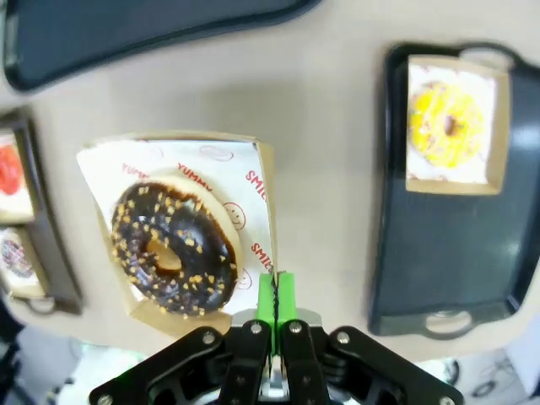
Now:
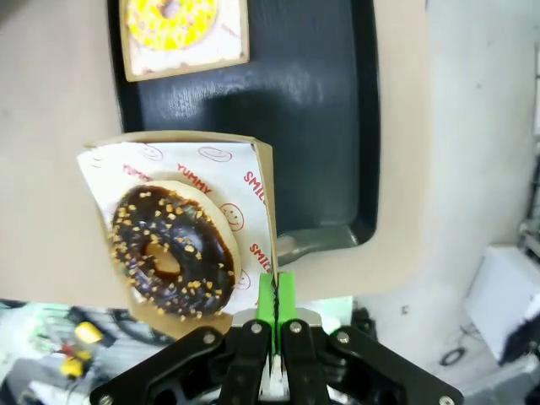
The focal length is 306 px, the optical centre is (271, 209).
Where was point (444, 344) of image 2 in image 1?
[478, 378]
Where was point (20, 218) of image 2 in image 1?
hidden
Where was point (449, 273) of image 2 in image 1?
hidden
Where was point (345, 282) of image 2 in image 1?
[482, 341]
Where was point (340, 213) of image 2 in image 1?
[498, 295]
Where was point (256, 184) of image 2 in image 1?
moved
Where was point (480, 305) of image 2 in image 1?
[518, 343]
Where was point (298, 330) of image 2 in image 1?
on the gripper
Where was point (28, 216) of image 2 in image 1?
hidden
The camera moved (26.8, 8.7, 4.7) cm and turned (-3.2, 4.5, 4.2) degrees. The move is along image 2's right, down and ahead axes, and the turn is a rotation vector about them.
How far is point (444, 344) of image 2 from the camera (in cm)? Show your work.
In image 1: (478, 378)
Lens distortion: too large to triangulate
Estimated depth: about 185.2 cm
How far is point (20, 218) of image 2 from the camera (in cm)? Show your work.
In image 1: hidden, so can't triangulate
Estimated depth: about 38.5 cm
